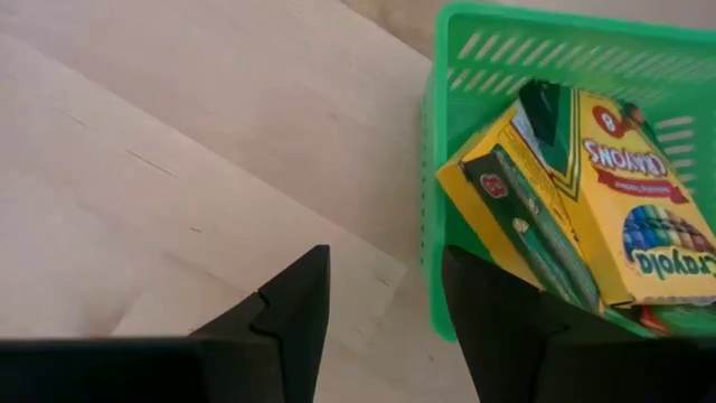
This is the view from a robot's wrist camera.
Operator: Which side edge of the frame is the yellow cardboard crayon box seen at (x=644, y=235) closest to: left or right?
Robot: right
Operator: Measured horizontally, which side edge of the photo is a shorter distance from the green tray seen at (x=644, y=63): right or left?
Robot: right
